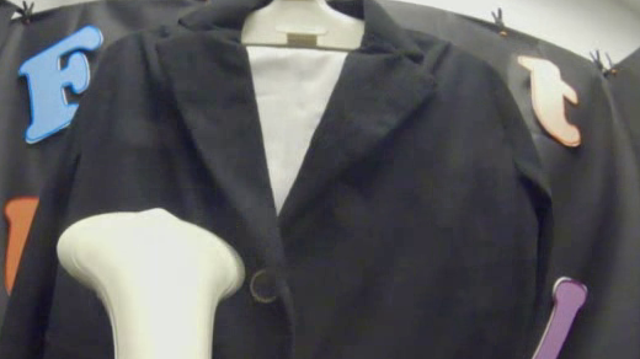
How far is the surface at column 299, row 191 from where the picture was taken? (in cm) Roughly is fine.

~26 cm

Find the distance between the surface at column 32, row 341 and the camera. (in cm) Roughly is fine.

~23 cm

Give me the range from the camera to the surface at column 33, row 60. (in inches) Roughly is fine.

~32 in

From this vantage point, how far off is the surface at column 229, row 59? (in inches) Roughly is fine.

~11 in

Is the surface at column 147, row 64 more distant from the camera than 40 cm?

no

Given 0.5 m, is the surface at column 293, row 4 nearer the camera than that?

yes

